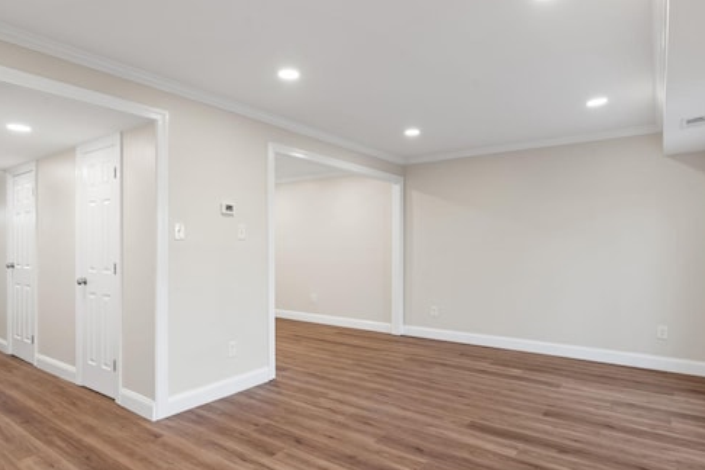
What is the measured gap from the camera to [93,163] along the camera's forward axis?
3777 mm

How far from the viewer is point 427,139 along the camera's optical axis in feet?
16.8

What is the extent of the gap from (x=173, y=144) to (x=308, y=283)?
4348 millimetres

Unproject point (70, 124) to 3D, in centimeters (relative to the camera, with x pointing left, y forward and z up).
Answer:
(221, 328, 87)

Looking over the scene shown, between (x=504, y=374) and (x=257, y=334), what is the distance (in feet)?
8.10

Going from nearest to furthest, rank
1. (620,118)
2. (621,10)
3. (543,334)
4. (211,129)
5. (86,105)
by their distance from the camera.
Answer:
(621,10)
(86,105)
(211,129)
(620,118)
(543,334)

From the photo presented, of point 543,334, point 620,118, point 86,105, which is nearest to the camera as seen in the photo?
point 86,105

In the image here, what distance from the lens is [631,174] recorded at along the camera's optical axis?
461 cm

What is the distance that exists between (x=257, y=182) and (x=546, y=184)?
3.38m

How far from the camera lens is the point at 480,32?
2538mm

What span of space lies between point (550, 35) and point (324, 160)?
2674 mm

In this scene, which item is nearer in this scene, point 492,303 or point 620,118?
point 620,118

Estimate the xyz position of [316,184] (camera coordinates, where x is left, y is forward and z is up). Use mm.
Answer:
(614, 7253, 850)

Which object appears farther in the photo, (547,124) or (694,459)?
(547,124)

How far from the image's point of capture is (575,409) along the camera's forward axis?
3.39 m

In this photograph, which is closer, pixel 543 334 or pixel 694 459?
pixel 694 459

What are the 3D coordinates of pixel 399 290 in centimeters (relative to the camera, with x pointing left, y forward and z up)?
(-67, 617, -81)

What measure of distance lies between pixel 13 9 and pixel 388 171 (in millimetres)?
4359

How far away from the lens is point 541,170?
514cm

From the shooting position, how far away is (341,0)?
2191mm

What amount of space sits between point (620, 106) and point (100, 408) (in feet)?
16.8

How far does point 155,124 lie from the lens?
320cm

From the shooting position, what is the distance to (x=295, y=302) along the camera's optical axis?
7455 mm
